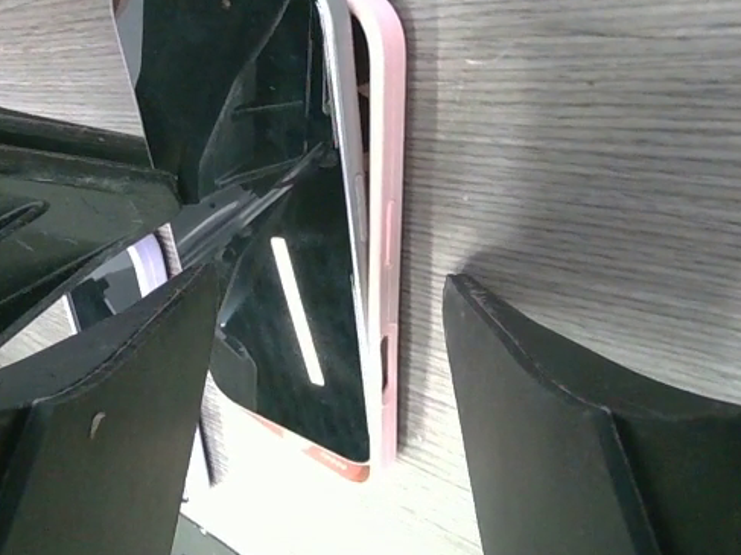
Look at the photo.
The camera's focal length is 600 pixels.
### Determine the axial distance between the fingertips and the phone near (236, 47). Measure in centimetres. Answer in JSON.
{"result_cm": 3.3}

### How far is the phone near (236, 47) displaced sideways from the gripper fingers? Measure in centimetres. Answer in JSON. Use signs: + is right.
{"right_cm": -2.0}

